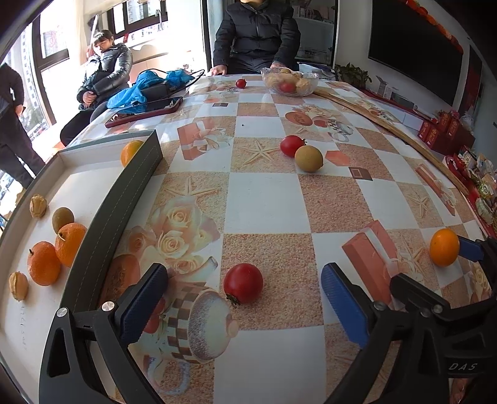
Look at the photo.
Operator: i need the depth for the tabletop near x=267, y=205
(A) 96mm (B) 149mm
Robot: (B)
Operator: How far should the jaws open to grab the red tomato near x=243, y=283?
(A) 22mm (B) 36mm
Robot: (A)
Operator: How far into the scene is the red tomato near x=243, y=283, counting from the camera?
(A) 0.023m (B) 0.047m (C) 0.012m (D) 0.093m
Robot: (D)
